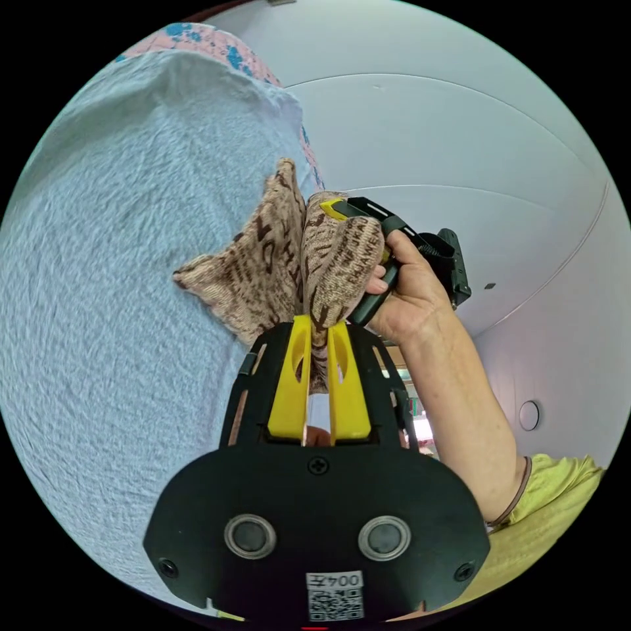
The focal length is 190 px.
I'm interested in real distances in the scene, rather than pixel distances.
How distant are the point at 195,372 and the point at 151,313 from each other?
0.066 metres

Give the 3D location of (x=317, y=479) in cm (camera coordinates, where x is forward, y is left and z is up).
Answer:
(4.3, 0.0, -4.6)

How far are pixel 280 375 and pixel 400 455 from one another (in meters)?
0.058

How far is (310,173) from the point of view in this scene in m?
0.589

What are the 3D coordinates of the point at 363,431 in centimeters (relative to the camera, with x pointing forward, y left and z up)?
(6.1, -1.7, -4.1)

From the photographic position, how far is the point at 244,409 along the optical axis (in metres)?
0.067

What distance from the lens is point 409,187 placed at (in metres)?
0.888

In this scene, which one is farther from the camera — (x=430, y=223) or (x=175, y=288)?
(x=430, y=223)

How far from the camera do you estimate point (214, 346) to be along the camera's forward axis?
172 millimetres

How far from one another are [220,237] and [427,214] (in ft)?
4.543

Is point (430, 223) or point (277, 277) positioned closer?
point (277, 277)

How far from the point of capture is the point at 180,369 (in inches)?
5.08

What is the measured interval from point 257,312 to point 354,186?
113.9 centimetres

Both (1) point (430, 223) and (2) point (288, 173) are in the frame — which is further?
(1) point (430, 223)

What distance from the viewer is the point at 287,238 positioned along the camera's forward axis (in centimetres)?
25.1

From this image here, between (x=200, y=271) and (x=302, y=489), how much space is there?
15.0 centimetres

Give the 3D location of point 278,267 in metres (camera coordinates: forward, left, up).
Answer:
(0.233, 0.051, 0.070)

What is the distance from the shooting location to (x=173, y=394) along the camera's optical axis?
0.118m

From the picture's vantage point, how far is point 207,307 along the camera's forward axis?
6.54 inches

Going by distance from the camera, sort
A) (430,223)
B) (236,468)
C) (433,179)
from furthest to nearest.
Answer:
(430,223)
(433,179)
(236,468)

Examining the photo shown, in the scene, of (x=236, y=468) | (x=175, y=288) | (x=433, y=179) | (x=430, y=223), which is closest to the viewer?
(x=236, y=468)

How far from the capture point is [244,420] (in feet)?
0.207

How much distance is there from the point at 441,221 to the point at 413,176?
0.445 meters
